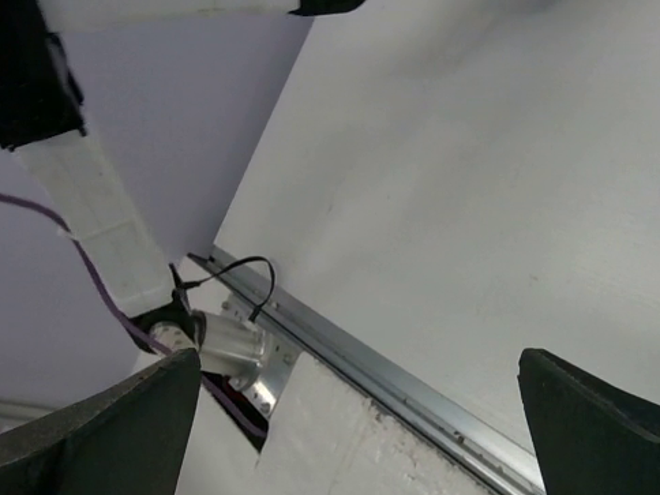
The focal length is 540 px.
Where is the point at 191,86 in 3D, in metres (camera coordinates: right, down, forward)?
(-0.203, -0.236, 0.816)

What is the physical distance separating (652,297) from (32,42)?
0.43m

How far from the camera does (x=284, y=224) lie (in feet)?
2.30

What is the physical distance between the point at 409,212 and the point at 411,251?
4.4 centimetres

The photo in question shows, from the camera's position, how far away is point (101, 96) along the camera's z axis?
0.76m

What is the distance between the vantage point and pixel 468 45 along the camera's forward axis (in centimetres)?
54.8

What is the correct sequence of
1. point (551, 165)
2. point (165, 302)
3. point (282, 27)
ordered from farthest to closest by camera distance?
1. point (282, 27)
2. point (165, 302)
3. point (551, 165)

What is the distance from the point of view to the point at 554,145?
42.6 cm

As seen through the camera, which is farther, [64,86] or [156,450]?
[64,86]

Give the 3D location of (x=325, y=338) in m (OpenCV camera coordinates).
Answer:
(-0.005, 0.096, 0.562)

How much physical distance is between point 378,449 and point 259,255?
1.128ft

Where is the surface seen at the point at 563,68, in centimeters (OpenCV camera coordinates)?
(19.7, -15.0, 44.5)

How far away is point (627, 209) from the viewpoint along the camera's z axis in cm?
36.0

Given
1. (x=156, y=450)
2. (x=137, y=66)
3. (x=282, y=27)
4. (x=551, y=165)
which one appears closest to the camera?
(x=156, y=450)

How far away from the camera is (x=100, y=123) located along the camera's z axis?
0.77 metres

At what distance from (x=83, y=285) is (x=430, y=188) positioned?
0.56 metres

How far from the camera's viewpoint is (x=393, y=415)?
0.46 meters

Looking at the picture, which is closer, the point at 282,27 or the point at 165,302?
the point at 165,302

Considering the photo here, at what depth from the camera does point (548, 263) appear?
1.289 ft

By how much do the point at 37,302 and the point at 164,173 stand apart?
0.26 metres

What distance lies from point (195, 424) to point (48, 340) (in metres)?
0.28

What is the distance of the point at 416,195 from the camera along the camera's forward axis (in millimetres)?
530

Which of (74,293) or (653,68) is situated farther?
(74,293)
